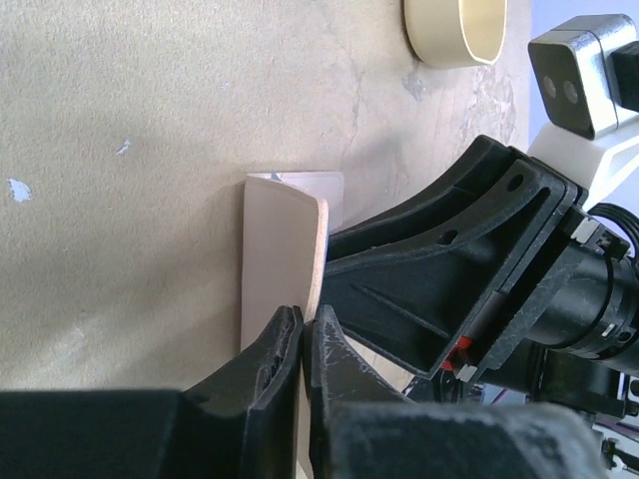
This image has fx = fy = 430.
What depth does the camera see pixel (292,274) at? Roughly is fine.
15 cm.
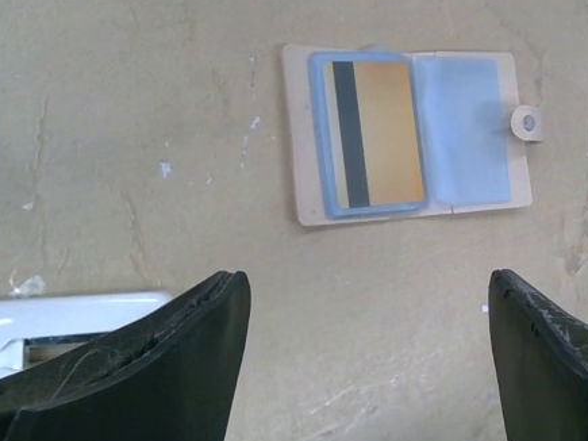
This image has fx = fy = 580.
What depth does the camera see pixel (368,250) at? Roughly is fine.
34 cm.
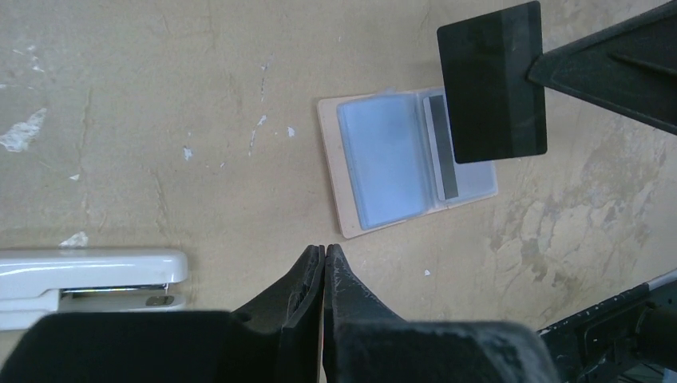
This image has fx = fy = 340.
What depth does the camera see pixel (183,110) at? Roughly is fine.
22 cm.
